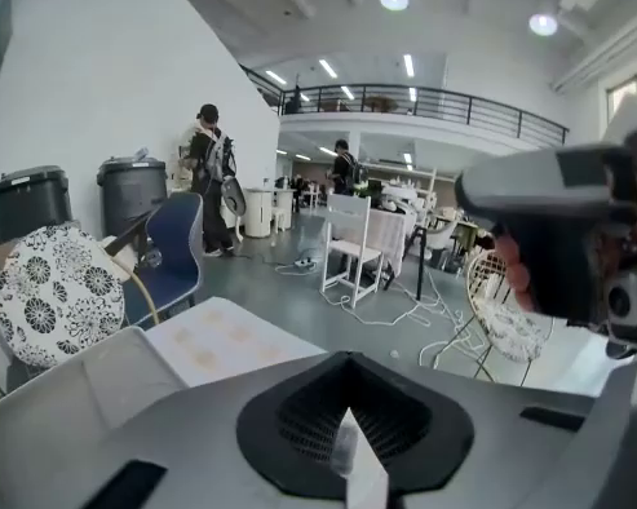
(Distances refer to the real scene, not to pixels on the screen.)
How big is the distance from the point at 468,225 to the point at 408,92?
3.785 metres

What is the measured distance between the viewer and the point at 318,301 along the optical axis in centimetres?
150.9

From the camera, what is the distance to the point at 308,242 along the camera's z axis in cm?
298.7

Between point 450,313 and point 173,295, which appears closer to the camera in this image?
point 173,295

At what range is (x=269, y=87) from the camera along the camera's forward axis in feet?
15.267

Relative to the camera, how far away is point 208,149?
1.694m

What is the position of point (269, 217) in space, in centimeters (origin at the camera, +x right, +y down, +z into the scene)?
(-75.0, -55.9, 294.5)

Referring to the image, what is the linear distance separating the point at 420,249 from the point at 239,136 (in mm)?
2890

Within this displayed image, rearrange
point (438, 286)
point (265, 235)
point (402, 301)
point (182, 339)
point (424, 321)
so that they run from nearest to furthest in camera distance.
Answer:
point (182, 339)
point (424, 321)
point (402, 301)
point (438, 286)
point (265, 235)

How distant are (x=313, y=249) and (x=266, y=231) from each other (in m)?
0.844

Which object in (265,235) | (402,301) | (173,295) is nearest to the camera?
(173,295)

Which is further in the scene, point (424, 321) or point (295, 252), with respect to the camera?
point (295, 252)

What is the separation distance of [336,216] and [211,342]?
1.193m

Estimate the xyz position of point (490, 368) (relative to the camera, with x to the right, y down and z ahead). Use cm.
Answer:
(103.8, 71.4, 82.0)

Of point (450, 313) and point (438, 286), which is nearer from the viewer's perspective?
point (450, 313)

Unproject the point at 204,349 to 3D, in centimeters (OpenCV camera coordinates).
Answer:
(-17.2, 13.9, 25.8)

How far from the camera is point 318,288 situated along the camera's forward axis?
5.576ft

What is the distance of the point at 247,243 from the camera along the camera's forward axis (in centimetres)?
269.0

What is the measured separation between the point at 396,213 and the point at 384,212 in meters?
0.094

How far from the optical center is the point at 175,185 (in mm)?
1839

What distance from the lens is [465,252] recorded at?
230.3 cm

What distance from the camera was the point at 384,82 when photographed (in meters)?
5.129

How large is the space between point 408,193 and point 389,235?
443 mm
